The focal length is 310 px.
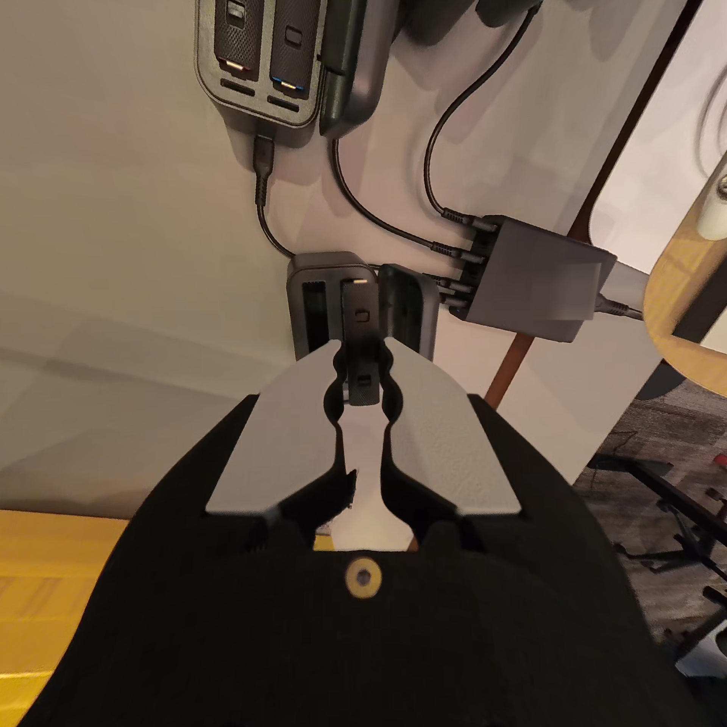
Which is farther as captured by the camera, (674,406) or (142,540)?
(674,406)

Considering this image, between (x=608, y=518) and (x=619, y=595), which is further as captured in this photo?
(x=608, y=518)

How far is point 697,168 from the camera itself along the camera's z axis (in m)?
0.22

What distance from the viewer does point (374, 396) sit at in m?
0.15

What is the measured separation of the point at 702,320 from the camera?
0.14 metres

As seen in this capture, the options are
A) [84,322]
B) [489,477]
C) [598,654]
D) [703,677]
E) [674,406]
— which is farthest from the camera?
[703,677]

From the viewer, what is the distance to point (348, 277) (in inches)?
6.16

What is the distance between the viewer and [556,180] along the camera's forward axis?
0.690ft

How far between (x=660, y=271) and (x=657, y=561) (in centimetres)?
288.1

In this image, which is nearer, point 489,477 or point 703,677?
point 489,477

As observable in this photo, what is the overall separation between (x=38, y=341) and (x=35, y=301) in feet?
0.08

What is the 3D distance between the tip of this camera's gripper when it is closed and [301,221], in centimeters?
9.9

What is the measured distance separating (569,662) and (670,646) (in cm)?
500.9

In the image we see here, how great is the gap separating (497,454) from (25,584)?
0.29m

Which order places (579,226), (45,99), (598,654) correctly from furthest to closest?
1. (579,226)
2. (45,99)
3. (598,654)

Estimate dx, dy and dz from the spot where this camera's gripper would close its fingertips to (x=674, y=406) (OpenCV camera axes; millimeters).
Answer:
(1446, 208, 1274)

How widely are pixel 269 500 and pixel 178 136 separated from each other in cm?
19.3

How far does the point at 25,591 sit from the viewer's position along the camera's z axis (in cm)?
18.7

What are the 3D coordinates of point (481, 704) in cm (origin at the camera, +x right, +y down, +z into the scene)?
(1.5, 4.2, 3.8)

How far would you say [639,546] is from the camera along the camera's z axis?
196.8cm

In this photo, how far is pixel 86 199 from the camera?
16.4cm

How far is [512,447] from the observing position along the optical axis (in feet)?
0.25

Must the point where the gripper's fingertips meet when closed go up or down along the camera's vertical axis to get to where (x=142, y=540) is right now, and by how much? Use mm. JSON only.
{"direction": "down", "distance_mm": 42}

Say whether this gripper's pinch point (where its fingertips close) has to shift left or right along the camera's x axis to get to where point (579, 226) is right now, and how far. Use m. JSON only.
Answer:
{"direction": "right", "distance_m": 0.164}

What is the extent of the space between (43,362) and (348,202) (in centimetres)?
21.6

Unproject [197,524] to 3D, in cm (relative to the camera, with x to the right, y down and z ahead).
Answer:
(-3.3, 3.2, 6.0)

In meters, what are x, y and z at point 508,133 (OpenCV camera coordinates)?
(0.091, -0.145, 0.192)
